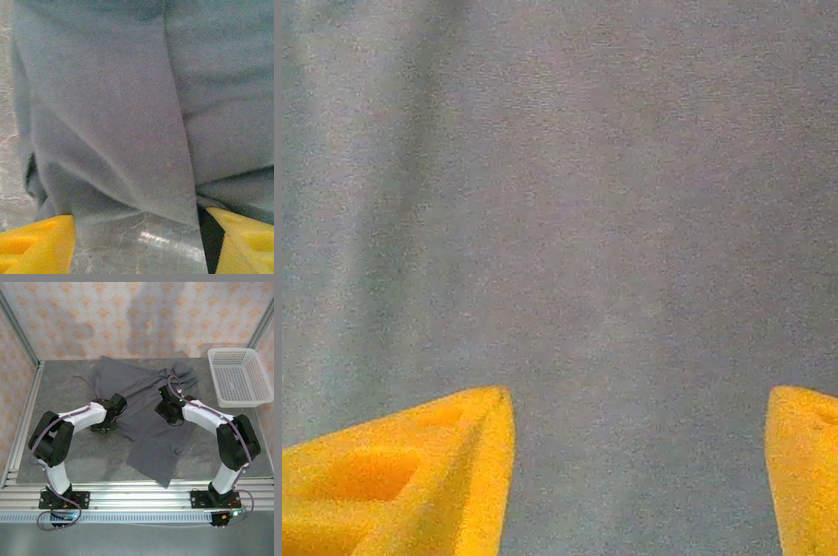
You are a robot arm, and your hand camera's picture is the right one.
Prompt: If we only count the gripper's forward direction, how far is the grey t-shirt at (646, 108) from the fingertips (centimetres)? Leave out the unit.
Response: 7.9

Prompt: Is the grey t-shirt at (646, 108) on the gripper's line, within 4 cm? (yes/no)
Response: Yes.

